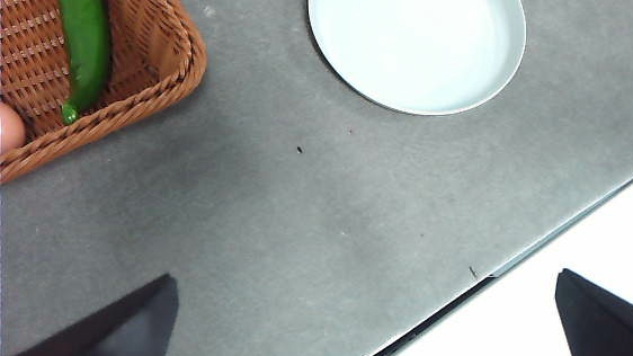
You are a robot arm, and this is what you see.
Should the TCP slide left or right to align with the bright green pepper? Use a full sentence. For alignment with the bright green pepper, the direction of travel is left.
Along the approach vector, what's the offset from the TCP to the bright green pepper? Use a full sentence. Moving straight along its axis, the tool tip reaches the level of the bright green pepper after 259mm.
